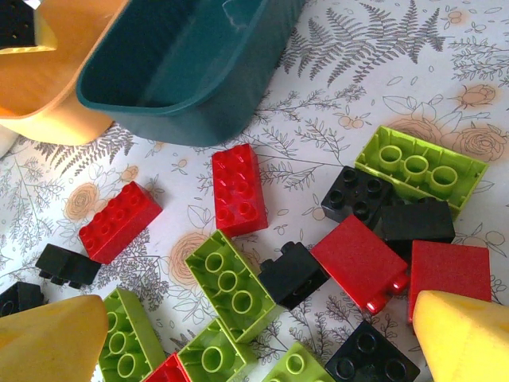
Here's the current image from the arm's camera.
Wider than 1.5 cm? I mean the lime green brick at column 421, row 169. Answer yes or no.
Yes.
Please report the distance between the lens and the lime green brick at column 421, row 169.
7.3 in, roughly.
